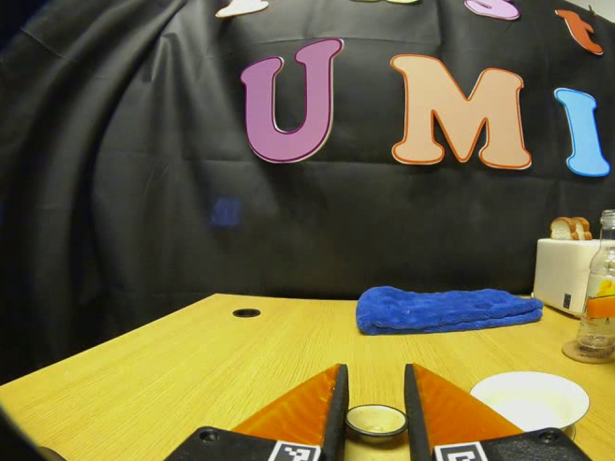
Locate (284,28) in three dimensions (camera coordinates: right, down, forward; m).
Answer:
(-0.104, -0.616, 0.642)

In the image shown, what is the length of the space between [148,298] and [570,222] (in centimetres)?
95.8

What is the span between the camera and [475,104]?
563 mm

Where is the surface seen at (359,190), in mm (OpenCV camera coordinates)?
(110, -98, 630)

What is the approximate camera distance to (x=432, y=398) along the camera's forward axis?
9.9 centimetres

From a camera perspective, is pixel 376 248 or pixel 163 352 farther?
pixel 376 248

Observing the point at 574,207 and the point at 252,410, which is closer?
the point at 252,410

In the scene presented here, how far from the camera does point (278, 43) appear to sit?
25.26 inches

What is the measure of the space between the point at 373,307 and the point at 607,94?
98.3 cm

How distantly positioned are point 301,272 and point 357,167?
28.9cm

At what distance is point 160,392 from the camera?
0.236 m

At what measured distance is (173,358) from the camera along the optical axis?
1.060 ft

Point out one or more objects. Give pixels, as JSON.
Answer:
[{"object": "teacup", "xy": [528, 400]}, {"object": "lid", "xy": [377, 456]}]

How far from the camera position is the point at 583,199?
0.504m

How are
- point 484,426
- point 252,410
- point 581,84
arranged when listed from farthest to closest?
1. point 581,84
2. point 252,410
3. point 484,426

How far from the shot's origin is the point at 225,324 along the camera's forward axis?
477 millimetres

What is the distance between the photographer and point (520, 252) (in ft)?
1.817

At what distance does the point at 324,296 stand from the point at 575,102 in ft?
2.944
